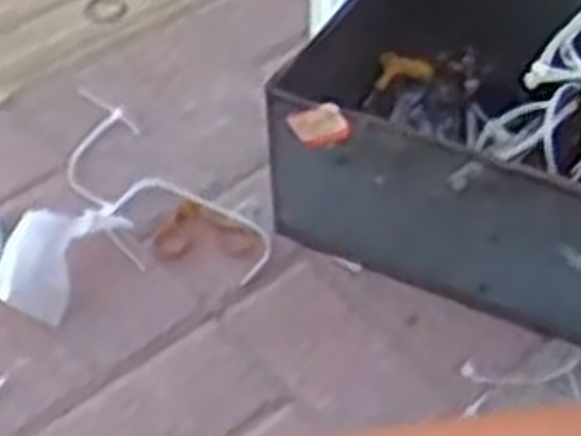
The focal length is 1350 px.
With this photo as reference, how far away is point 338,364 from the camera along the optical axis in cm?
106.9

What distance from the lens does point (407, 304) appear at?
1097 mm

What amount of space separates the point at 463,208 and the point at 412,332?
5.33 inches

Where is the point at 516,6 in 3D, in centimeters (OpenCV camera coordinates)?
(19.9, -18.7, 117.8)

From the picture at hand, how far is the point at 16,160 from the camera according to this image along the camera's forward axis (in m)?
1.20

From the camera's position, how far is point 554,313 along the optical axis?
3.404ft

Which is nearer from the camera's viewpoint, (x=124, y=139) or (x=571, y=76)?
(x=571, y=76)

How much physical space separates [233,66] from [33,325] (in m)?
0.33

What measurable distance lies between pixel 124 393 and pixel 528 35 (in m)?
0.47

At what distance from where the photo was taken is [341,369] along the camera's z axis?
3.500 feet

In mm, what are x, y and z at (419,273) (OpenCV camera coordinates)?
(103, 45, 1082)

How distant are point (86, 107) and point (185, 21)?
132mm

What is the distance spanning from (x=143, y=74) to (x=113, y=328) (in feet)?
0.91

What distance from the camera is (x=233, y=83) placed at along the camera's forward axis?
49.29 inches

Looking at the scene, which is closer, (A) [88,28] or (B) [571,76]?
(B) [571,76]

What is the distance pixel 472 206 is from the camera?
3.259 feet

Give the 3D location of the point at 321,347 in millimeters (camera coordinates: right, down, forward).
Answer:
(25, 103, 1080)

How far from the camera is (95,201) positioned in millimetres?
1160

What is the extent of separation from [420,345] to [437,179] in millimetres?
154

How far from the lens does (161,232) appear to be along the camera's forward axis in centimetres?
114.4
